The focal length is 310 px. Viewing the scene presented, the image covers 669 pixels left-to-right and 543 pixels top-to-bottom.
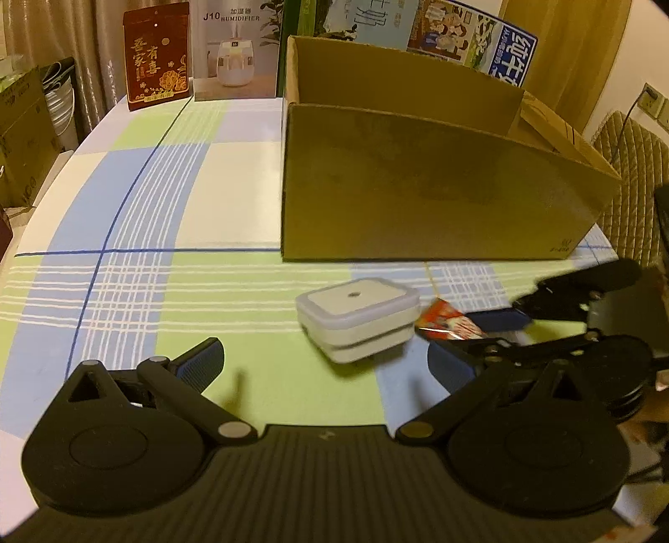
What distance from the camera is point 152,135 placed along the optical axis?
33.8 centimetres

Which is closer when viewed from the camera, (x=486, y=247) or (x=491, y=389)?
(x=491, y=389)

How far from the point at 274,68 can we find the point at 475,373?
47.0 centimetres

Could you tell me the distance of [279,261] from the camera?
242 millimetres

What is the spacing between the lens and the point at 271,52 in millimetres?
376

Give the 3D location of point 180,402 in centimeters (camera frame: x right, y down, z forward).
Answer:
(-3.8, 3.5, 6.9)

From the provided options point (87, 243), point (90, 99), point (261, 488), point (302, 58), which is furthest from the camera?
point (90, 99)

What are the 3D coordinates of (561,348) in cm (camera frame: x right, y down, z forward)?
(11.8, 4.2, 12.0)

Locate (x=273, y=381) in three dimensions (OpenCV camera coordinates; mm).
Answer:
(-33, 72, 181)

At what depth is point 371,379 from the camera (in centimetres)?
19.0

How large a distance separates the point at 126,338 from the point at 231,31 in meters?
0.41

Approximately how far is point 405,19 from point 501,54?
222 millimetres

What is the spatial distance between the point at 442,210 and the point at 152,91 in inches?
17.85

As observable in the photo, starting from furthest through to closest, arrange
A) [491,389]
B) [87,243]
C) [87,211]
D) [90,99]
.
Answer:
[90,99], [87,211], [87,243], [491,389]

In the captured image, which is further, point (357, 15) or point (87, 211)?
point (357, 15)

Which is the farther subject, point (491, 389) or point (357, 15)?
point (357, 15)

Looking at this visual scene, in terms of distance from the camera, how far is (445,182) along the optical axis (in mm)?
192

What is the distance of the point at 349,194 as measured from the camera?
0.20 meters

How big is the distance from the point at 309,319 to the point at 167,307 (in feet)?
0.35

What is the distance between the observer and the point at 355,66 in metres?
0.30

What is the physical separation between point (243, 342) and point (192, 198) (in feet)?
0.51

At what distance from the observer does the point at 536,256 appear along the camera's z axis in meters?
0.28

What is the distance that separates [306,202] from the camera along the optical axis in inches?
7.75
